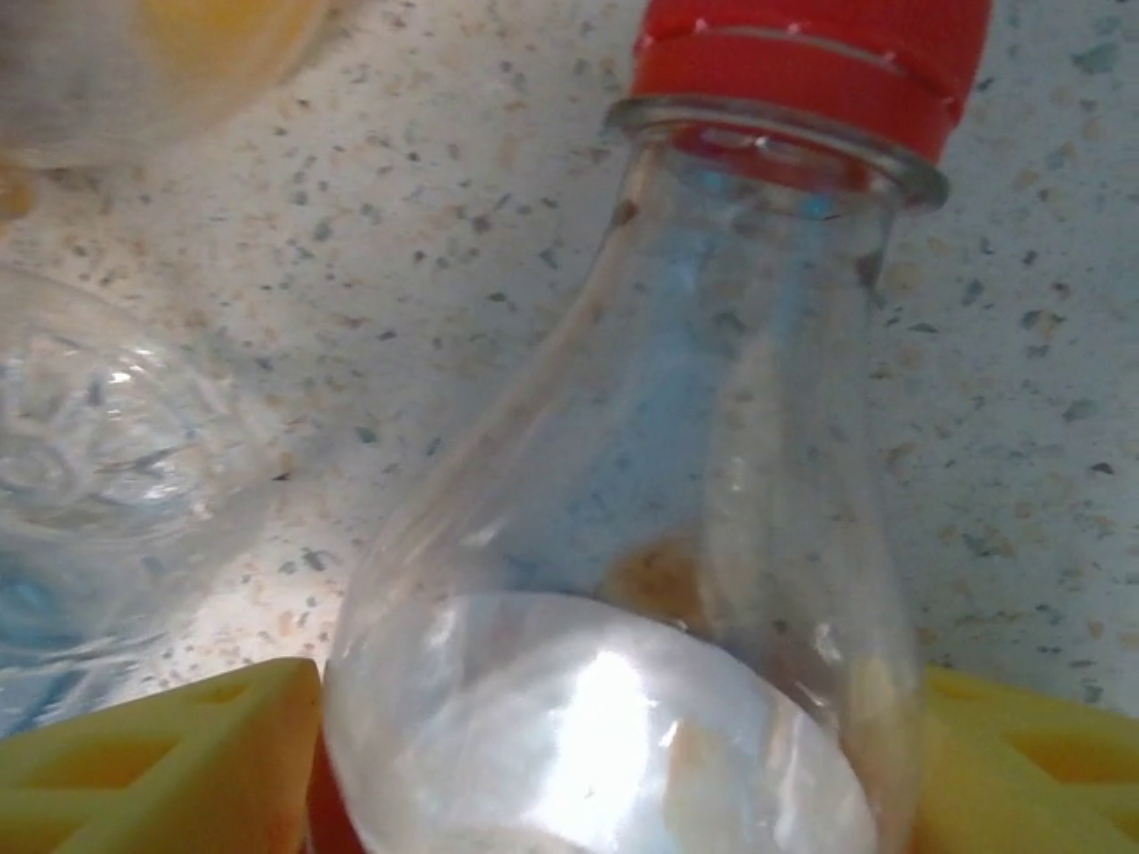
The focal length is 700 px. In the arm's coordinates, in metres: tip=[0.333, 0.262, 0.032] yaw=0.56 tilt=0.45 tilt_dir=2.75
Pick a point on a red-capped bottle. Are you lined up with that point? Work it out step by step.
Red-capped bottle: pixel (678, 710)
Going straight down, the gripper lands at: (582, 692)
Offset right in the image ≈ 0.015 m
Offset up in the image ≈ 0.009 m (measured in the arm's xy plane; from this camera angle, the point appears below the landing spot)
Image right, in the arm's axes = (cos(yaw), sin(yaw)) = (cos(0.56), sin(0.56)) = (0.847, 0.531)
Image up, in the arm's axes = (-sin(yaw), cos(yaw)) = (-0.531, 0.847)
Move = offset right × image right + offset up × image up = 0.015 × (0.847, 0.531) + 0.009 × (-0.531, 0.847) = (0.008, 0.016) m
New position = tip + move = (0.333, 0.262) + (0.008, 0.016) = (0.341, 0.278) m
Distance to move = √(0.008² + 0.016²) = 0.018 m
Lined up (within 0.02 m)? 0.018 < 0.02, so yes
